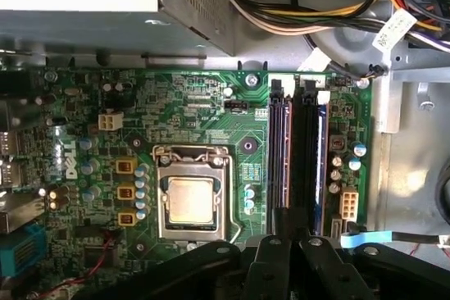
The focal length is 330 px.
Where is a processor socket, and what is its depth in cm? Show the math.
Position in the image: (193, 174)
Edge pixels: (192, 146), (192, 240)
Size in the image = 240 − 146 = 94 px
Actual size ≈ 6.5 cm
Depth = focal length × actual size / size in the image = 330 × 6.5 / 94 = 22.8 cm
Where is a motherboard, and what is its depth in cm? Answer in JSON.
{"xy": [132, 168], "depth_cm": 21.1}
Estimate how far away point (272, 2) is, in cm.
21.2
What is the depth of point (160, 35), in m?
0.108
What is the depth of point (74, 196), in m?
0.222
